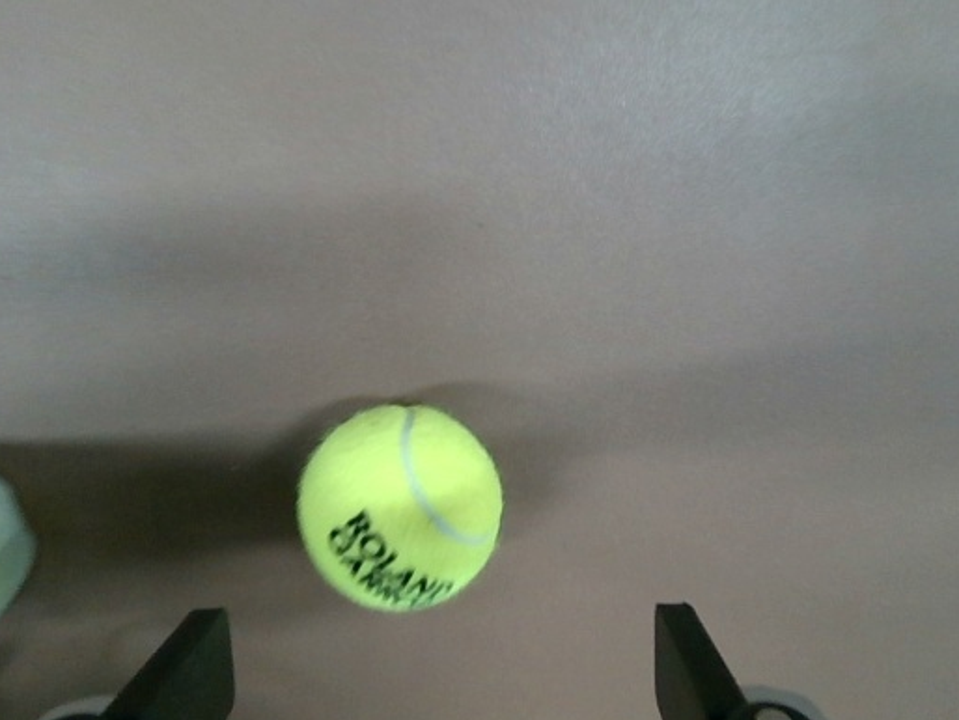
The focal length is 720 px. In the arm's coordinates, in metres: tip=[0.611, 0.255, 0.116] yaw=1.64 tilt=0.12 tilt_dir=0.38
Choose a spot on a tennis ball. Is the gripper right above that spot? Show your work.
Tennis ball: at (402, 495)
Going straight down, the gripper lands at: (446, 504)
Gap right in the image ≈ -0.014 m
Gap up in the image ≈ 0.004 m
Image right, in the arm's axes = (cos(yaw), sin(yaw)) = (cos(1.64), sin(1.64)) = (-0.069, 0.998)
Image up, in the arm's axes = (-sin(yaw), cos(yaw)) = (-0.998, -0.069)
Move = gap right × image right + gap up × image up = -0.014 × (-0.069, 0.998) + 0.004 × (-0.998, -0.069) = (-0.003, -0.014) m
Target = tip + move = (0.611, 0.255) + (-0.003, -0.014) = (0.608, 0.241) m
Distance to move = √((-0.003)² + (-0.014)²) = 0.014 m
Lined up (within 0.02 m)? 0.014 < 0.02, so yes
